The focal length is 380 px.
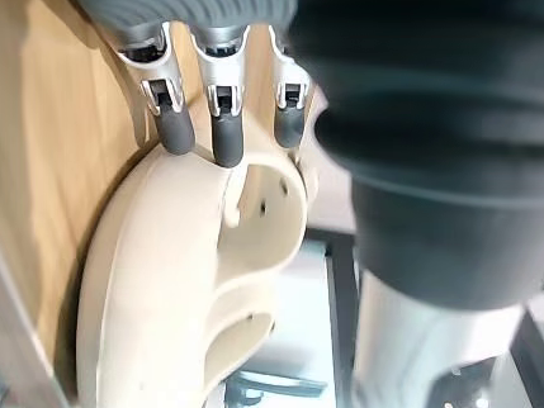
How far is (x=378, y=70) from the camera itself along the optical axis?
0.170 feet

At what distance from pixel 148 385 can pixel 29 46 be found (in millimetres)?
94

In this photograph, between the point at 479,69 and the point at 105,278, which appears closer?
the point at 479,69

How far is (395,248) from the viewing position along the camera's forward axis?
0.062 m

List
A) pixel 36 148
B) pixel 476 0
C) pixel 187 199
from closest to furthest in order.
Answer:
1. pixel 476 0
2. pixel 36 148
3. pixel 187 199

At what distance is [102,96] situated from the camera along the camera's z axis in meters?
0.101

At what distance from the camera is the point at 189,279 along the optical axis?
11.5 centimetres

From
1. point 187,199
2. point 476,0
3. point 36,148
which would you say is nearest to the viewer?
point 476,0

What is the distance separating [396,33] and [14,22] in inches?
2.63

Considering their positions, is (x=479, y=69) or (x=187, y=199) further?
(x=187, y=199)

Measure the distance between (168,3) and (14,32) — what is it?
2.9cm

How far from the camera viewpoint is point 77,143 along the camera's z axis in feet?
0.306

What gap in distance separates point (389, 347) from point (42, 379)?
9.4 cm

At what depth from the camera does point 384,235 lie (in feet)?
0.205

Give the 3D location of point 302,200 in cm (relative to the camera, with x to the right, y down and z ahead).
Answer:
(1.6, -0.2, 20.3)

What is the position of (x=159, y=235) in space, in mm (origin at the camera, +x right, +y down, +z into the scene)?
(-33, 9, 108)

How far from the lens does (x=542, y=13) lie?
0.149ft

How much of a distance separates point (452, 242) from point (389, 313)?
21mm

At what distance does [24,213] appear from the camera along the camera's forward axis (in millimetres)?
80

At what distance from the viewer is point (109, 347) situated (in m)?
0.100

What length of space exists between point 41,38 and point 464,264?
0.294 feet

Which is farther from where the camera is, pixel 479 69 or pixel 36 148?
pixel 36 148

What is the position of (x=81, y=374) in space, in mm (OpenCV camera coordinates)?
(-54, 48, 104)
